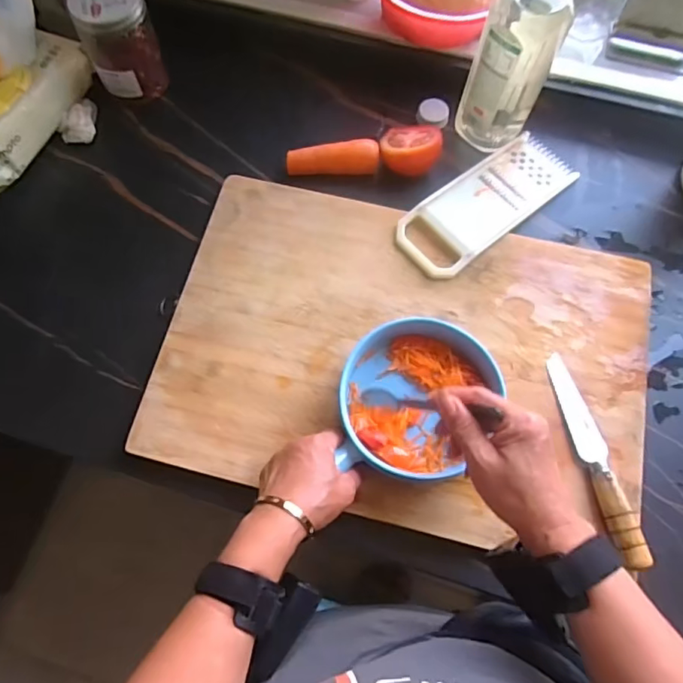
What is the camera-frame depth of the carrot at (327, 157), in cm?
63.5
